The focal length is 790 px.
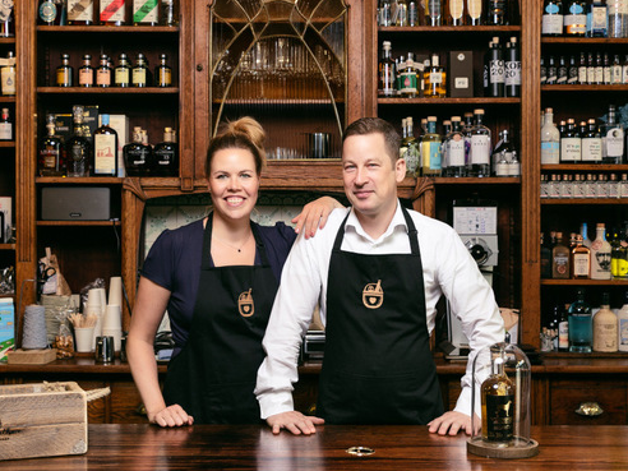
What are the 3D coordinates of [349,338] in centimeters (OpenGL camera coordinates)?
(10, -28, -218)

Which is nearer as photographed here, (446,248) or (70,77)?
(446,248)

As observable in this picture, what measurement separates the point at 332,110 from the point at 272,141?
0.31 m

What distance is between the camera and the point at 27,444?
163cm

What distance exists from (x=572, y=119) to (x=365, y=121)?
1.97m

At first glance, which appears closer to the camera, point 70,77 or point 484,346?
point 484,346

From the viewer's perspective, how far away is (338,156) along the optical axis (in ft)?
11.5

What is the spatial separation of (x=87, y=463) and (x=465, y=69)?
2.63 meters

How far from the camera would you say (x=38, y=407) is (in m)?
1.63

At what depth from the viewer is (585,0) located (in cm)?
375

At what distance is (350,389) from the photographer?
2146 millimetres

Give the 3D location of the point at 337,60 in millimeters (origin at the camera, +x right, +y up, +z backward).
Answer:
(105, 778, -3494)

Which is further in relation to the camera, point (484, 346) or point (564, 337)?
point (564, 337)

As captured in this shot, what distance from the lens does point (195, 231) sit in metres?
2.35

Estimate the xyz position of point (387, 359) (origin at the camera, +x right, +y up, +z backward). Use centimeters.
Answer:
(20, -33, -215)

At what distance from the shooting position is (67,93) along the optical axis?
357 centimetres

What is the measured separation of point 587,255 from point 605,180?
1.19ft

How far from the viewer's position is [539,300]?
11.6ft

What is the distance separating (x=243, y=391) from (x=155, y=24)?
1937 millimetres

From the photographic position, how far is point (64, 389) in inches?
67.0

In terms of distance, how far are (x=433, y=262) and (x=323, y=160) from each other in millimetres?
1389
